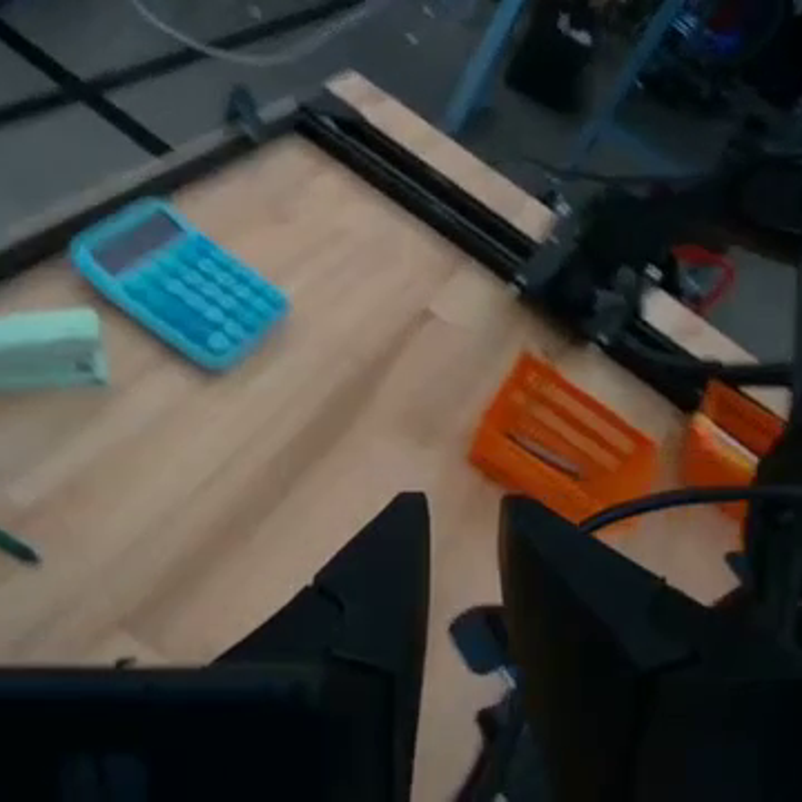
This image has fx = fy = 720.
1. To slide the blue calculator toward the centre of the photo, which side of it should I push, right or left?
left
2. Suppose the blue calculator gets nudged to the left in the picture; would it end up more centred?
no
